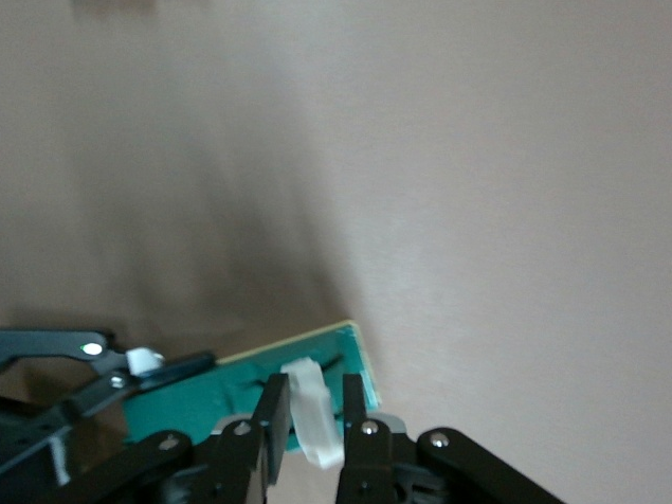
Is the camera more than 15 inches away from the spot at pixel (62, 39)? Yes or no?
No.
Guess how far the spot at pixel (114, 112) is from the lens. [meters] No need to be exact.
0.22
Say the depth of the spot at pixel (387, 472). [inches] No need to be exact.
4
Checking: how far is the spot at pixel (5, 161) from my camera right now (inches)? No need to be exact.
9
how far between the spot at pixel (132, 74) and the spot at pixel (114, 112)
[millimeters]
23
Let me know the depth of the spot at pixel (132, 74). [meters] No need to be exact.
0.22
